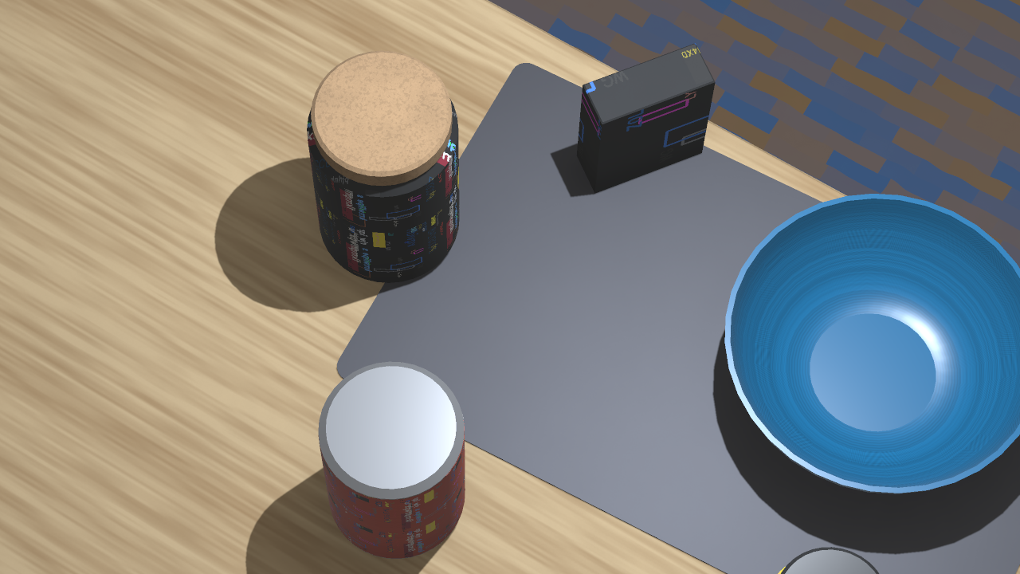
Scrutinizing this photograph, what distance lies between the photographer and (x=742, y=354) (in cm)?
138.8

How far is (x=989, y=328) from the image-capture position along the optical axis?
4.618 feet

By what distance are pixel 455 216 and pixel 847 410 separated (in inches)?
9.52

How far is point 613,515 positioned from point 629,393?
2.81 inches

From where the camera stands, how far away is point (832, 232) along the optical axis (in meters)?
1.42

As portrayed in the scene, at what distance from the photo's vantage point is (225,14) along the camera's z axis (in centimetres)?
150.3

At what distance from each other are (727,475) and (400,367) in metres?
0.21

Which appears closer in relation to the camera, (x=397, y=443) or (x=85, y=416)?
(x=397, y=443)

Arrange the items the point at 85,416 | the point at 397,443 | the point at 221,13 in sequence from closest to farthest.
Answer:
the point at 397,443
the point at 85,416
the point at 221,13

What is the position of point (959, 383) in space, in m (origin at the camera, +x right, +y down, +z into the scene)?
(0.249, 0.054, 1.410)

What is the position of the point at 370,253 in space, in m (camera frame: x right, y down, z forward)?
(-0.077, -0.018, 1.394)

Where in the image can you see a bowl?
(879, 343)

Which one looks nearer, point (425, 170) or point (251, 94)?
point (425, 170)

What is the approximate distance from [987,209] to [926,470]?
105.6cm

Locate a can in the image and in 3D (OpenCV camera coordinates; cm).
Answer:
[394, 459], at (-5.8, 8.7, 127.9)

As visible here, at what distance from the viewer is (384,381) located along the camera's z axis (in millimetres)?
1296

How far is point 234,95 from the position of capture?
1482mm

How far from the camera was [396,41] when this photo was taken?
1497mm

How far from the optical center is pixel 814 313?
142.6 cm
